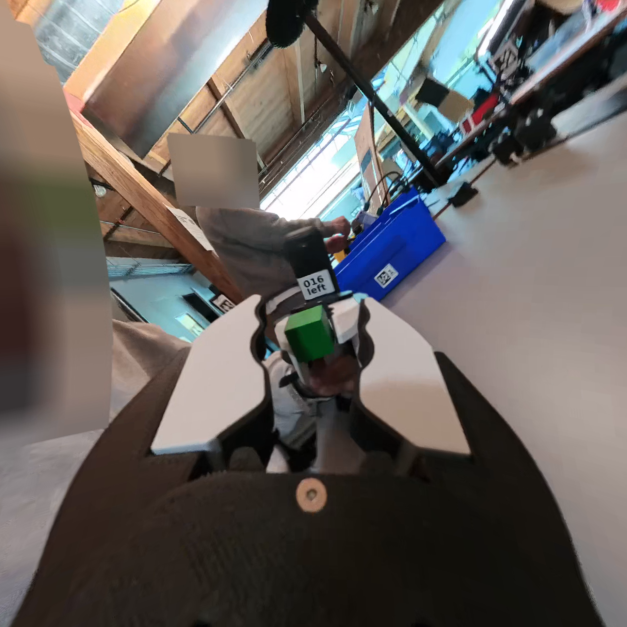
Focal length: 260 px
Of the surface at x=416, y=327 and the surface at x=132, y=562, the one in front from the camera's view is the surface at x=132, y=562.
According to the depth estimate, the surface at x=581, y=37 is 141.6 cm from the camera.
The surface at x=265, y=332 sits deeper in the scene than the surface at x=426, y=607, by 112.4 cm.
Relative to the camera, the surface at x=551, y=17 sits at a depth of 199.2 cm.
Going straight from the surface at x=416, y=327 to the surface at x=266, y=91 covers 542.5 cm.
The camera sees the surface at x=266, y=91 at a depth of 427.3 cm.
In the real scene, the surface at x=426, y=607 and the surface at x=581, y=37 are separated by 250.4 cm, point to point.
